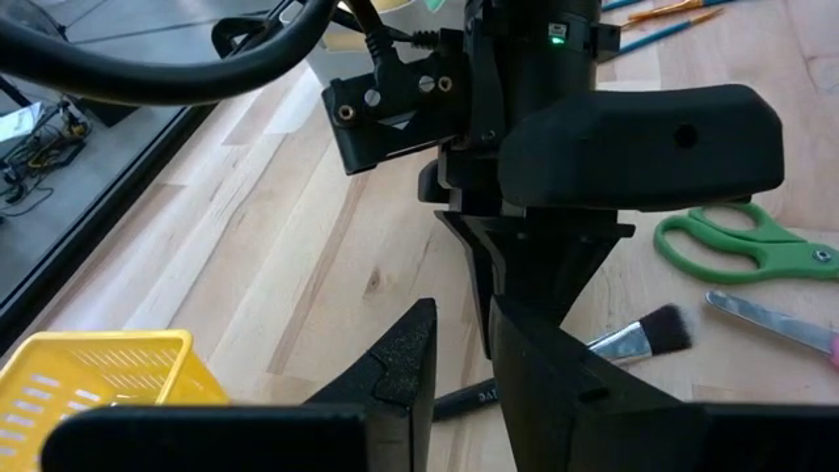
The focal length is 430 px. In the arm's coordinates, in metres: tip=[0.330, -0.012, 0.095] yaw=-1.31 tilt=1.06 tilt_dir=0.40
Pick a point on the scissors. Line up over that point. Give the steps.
Scissors: at (791, 257)
Where the gripper would land: (505, 434)
Error right in the image ≈ 0.149 m
Error up in the image ≈ 0.069 m
Image right, in the arm's axes = (cos(yaw), sin(yaw)) = (cos(-1.31), sin(-1.31)) = (0.258, -0.966)
Image up, in the arm's axes = (-sin(yaw), cos(yaw)) = (0.966, 0.258)
Move = error right · image right + error up · image up = 0.149 · (0.258, -0.966) + 0.069 · (0.966, 0.258) = (0.105, -0.126) m
New position = tip + move = (0.330, -0.012) + (0.105, -0.126) = (0.435, -0.138) m
Length of the move = √(0.105² + (-0.126)²) = 0.164 m
Lined up to begin with (within 0.02 m)? 0.164 ≥ 0.02, so no
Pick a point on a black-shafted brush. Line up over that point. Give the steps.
Black-shafted brush: at (660, 334)
Where the gripper would land: (505, 434)
Error right in the image ≈ 0.080 m
Error up in the image ≈ 0.039 m
Image right, in the arm's axes = (cos(yaw), sin(yaw)) = (cos(-1.31), sin(-1.31)) = (0.258, -0.966)
Image up, in the arm's axes = (-sin(yaw), cos(yaw)) = (0.966, 0.258)
Move = error right · image right + error up · image up = 0.080 · (0.258, -0.966) + 0.039 · (0.966, 0.258) = (0.058, -0.067) m
New position = tip + move = (0.330, -0.012) + (0.058, -0.067) = (0.388, -0.079) m
Length of the move = √(0.058² + (-0.067)²) = 0.089 m
Lined up to begin with (within 0.02 m)? 0.089 ≥ 0.02, so no
